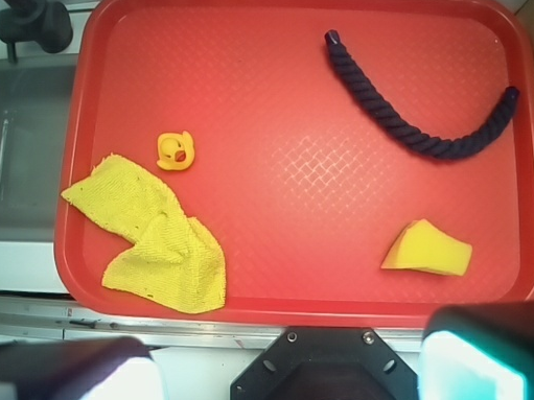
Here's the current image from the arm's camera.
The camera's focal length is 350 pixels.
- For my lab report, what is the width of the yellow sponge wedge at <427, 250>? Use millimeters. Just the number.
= 38
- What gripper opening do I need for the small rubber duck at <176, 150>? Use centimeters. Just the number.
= 3
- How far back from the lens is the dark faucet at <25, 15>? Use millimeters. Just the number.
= 276
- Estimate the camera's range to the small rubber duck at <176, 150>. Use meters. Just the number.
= 0.28
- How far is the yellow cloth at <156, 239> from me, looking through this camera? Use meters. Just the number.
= 0.26
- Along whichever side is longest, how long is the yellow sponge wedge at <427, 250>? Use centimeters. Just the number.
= 6
